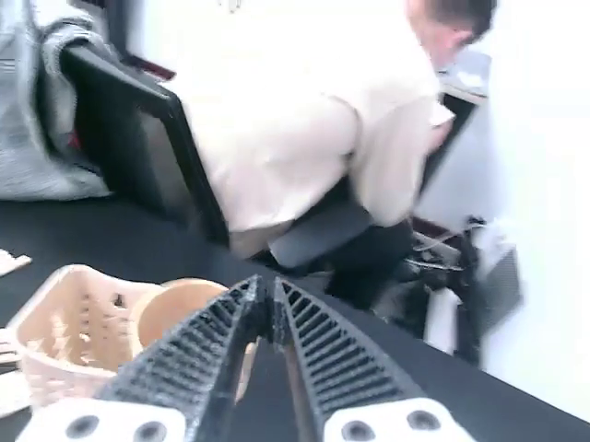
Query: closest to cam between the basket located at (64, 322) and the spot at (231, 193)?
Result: the basket located at (64, 322)
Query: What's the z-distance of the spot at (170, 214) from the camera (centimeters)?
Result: roughly 58 centimeters
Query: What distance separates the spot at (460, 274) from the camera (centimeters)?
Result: roughly 142 centimeters
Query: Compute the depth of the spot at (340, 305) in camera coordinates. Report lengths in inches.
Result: roughly 21 inches
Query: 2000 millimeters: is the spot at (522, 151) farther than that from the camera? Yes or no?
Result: no
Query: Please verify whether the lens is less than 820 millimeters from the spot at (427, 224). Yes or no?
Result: no
